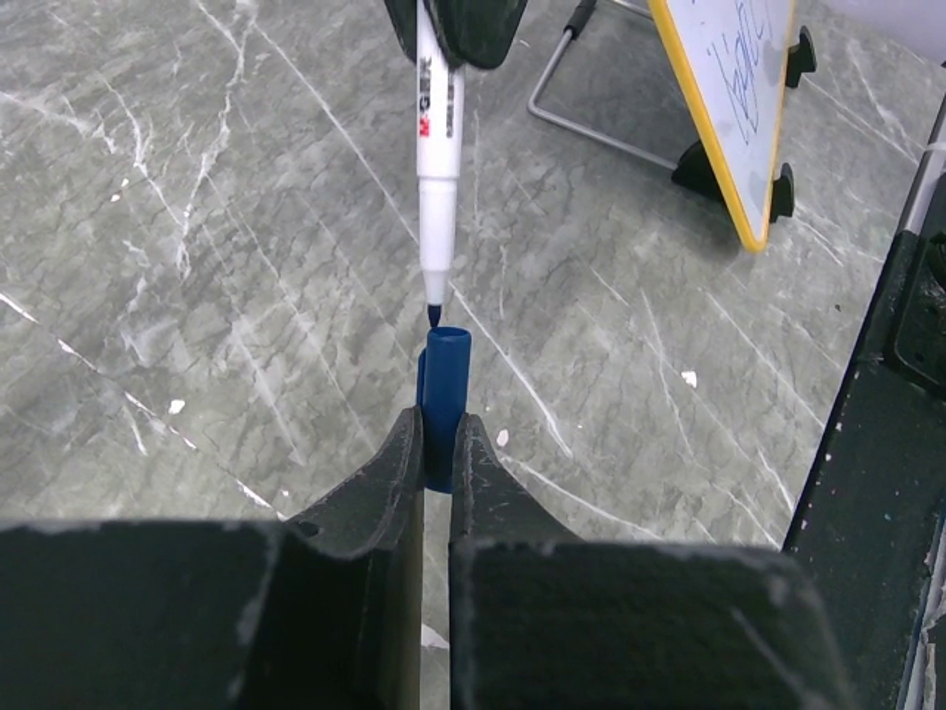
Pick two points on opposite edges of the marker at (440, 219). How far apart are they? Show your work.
True span ≈ 5.6 cm
Opposite edges: (440, 52), (440, 312)
Span in pixels = 312 - 52 = 260 px
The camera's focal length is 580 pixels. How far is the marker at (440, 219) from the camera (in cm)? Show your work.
Distance = focal length · true span / span in pixels = 580 · 5.6 / 260 = 12.5 cm
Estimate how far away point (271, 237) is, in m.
0.293
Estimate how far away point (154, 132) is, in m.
0.311
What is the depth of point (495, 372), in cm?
28.0
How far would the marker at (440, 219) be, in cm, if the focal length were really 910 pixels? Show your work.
Distance = focal length · true span / span in pixels = 910 · 5.6 / 260 = 19.6 cm
